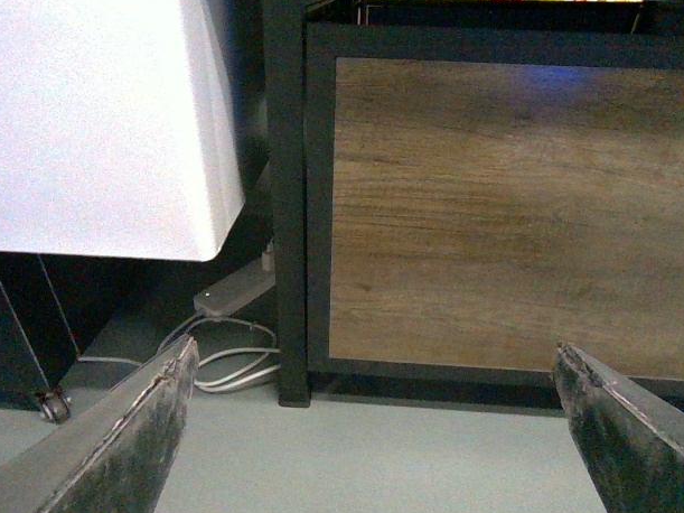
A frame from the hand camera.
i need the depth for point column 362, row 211 0.501m
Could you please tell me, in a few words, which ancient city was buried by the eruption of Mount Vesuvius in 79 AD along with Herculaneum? The Roman city of Pompeii.
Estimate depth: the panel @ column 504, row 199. 0.480m
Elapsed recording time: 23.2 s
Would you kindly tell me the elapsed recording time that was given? The elapsed recording time is 23.2 seconds.
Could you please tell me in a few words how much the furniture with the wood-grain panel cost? I can't tell from a photo.
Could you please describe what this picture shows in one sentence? A gripper's two fingers reach over a pale floor towards dark-framed furniture with a wood-grain panel, with a white object and some white cables to the left.
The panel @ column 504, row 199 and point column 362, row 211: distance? 0.153m
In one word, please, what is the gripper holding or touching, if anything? Nothing
